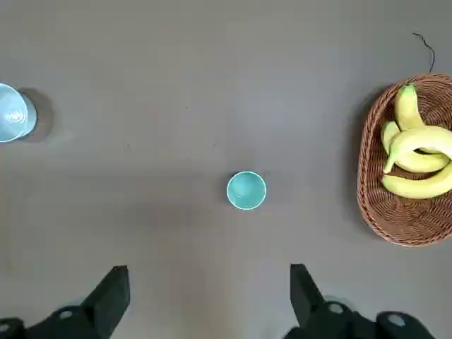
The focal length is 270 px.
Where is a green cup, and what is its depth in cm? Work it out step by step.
Location: (247, 188)
Edge pixels: (246, 171), (246, 210)
Apparent span = 210 − 171 = 39 px
Actual span ≈ 8.4 cm
Distance from the camera = focal length × actual span / apparent span = 270 × 8.4 / 39 = 58.2 cm
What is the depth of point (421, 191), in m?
0.549
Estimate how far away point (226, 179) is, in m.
0.619
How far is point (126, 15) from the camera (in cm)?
57.8
